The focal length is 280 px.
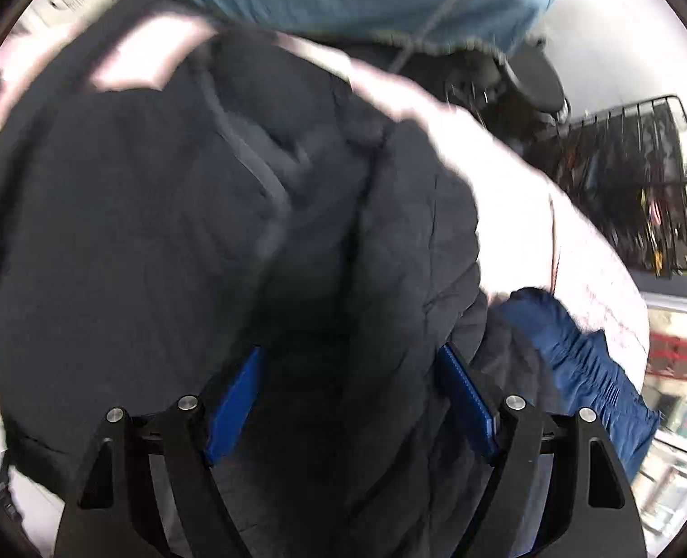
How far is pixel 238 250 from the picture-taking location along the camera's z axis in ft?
0.504

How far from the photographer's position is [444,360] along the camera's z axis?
0.345 ft

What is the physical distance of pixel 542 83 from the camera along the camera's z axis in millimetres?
455

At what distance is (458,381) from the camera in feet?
0.300

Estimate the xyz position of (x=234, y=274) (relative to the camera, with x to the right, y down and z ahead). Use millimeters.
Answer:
(-62, -2, 151)

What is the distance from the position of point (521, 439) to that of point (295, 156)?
0.180 meters

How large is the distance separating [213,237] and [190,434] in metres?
0.119

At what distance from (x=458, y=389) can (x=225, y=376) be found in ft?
0.279

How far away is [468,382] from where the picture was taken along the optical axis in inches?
3.43

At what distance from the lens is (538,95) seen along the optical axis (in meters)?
0.460

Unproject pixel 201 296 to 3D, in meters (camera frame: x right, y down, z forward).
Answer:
(-0.082, 0.010, 0.146)

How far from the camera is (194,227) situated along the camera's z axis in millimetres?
151

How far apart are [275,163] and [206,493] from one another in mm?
169

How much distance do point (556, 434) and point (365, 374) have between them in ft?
0.244

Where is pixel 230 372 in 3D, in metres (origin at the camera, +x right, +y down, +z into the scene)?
(-0.042, 0.035, 0.094)

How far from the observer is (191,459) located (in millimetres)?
52

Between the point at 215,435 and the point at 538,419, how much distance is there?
0.096 m

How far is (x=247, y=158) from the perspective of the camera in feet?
0.524
